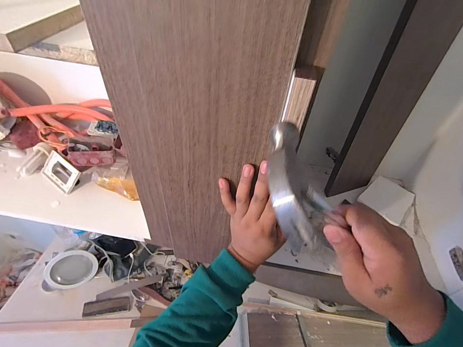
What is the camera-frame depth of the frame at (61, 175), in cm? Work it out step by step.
Edge pixels: (46, 160), (75, 185)
Physical size across the line of sight ≈ 10.0 cm
Size in the image = √((75 - 46)² + (185 - 160)²) = 38 px
Focal length ≈ 250 px
Depth = focal length · physical size / size in the image = 250 · 10.0 / 38 = 65.8 cm
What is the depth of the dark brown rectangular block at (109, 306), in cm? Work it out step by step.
Edge pixels: (82, 310), (132, 302)
Physical size across the line of sight ≈ 20.6 cm
Size in the image = √((132 - 82)² + (310 - 302)²) = 51 px
Depth = focal length · physical size / size in the image = 250 · 20.6 / 51 = 101.0 cm
